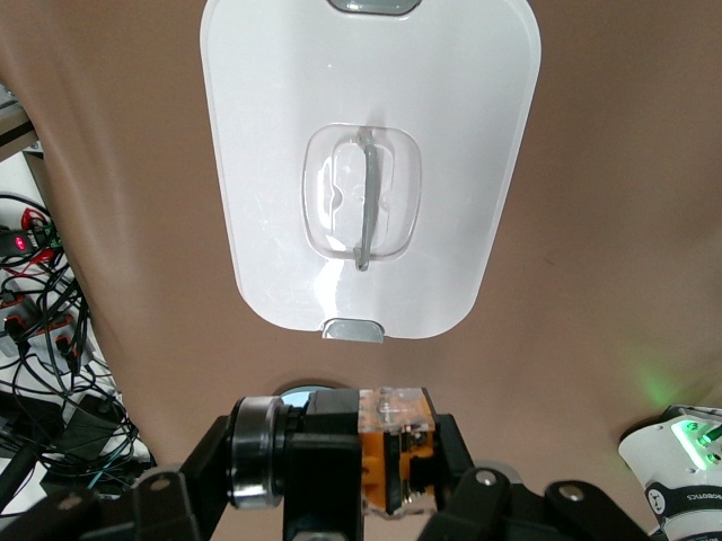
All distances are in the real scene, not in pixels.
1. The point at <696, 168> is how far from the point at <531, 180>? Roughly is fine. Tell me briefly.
roughly 18 centimetres
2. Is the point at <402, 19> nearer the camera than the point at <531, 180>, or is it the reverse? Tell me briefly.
The point at <402, 19> is nearer.
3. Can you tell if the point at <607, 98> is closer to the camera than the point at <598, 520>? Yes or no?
no
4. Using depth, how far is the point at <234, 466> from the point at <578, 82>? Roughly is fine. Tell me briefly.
Best guess: 48 centimetres.
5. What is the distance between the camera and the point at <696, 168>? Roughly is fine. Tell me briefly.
Looks like 49 centimetres.
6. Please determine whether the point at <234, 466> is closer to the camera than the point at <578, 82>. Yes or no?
yes
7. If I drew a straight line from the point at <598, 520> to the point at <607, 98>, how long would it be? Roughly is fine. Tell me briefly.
Roughly 48 centimetres in a straight line.
